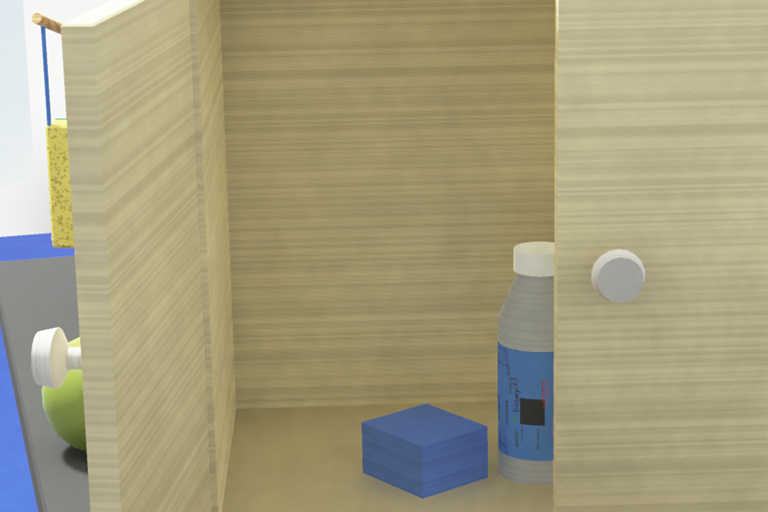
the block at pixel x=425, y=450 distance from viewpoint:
106 cm.
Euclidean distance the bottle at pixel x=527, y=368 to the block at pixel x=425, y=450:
7 cm.
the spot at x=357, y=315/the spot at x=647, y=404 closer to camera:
The spot at x=647, y=404.
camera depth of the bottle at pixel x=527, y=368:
107 cm.
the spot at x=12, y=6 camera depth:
629 cm.
